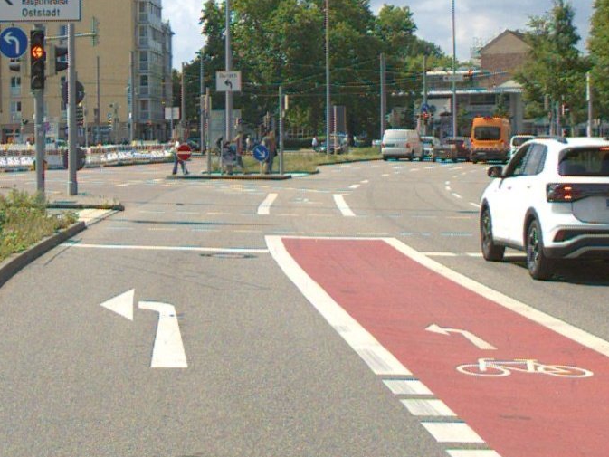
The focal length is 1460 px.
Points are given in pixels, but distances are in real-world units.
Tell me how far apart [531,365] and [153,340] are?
275 centimetres

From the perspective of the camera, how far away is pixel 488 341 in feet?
38.1

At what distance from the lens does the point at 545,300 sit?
14652mm

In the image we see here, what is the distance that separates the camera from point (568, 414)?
28.3ft

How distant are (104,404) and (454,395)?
2135 mm

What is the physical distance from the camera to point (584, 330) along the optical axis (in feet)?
40.4

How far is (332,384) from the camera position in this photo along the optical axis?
9.27 m

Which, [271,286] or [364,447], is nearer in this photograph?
[364,447]

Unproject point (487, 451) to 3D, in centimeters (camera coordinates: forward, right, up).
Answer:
(740, 88, -103)

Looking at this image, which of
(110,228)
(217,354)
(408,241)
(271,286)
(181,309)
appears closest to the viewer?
(217,354)

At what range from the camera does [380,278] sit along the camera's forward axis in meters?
16.7

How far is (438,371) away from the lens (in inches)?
396

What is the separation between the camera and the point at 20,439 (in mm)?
7374

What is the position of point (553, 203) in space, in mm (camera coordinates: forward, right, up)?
(16657, 2736, 280)

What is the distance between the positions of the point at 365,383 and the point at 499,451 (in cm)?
212

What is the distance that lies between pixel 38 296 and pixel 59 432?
6.34 meters

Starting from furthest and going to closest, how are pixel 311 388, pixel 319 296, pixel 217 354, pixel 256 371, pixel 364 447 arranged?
1. pixel 319 296
2. pixel 217 354
3. pixel 256 371
4. pixel 311 388
5. pixel 364 447

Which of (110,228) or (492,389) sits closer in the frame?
(492,389)

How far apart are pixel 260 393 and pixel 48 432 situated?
1.73m

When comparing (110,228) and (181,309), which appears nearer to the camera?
(181,309)

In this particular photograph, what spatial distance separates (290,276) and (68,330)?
539 cm

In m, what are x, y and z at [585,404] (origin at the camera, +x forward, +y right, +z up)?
(8.93, 1.63, -0.98)

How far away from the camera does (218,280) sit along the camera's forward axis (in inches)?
617
